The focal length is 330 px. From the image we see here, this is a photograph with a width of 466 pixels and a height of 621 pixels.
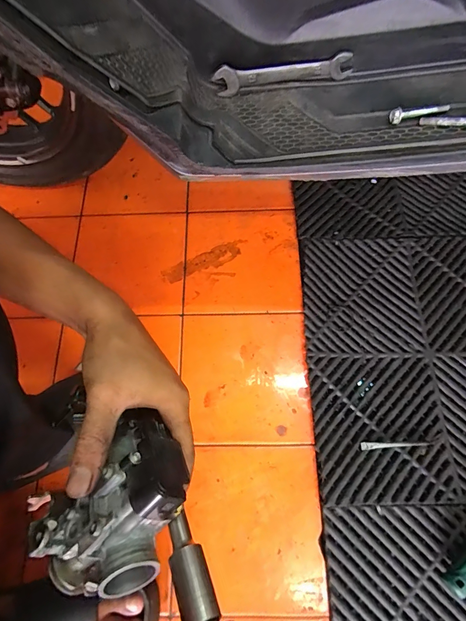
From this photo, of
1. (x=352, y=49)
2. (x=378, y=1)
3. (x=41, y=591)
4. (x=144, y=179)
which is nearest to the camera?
(x=378, y=1)

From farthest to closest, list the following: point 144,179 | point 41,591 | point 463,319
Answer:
point 144,179 → point 463,319 → point 41,591

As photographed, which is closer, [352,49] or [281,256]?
[352,49]

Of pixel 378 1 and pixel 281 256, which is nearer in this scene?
pixel 378 1

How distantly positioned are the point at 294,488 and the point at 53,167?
0.640 m

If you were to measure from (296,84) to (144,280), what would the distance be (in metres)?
0.372

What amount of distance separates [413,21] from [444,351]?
0.430 metres

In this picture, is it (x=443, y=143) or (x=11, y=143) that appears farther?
(x=11, y=143)

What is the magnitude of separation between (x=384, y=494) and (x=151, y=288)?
18.25 inches

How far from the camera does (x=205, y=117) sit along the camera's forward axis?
30.3cm

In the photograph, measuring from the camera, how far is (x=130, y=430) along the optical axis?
0.264 meters

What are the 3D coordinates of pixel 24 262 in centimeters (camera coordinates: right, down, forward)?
(-16.6, -3.8, 26.2)

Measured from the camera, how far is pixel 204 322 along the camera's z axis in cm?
54.7

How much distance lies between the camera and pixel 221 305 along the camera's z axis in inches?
21.89

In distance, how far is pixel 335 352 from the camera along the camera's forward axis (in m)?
0.518

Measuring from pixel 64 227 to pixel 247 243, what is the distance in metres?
0.349

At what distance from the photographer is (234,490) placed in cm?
46.4

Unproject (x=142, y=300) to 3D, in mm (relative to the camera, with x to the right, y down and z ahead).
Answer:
(-154, -17, 562)

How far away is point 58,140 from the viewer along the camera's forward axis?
0.529 m

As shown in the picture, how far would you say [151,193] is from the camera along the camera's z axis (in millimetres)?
636

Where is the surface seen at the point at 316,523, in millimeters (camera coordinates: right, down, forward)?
(111, 286, 445)

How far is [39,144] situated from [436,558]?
845mm

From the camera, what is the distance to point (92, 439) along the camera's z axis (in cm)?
20.7
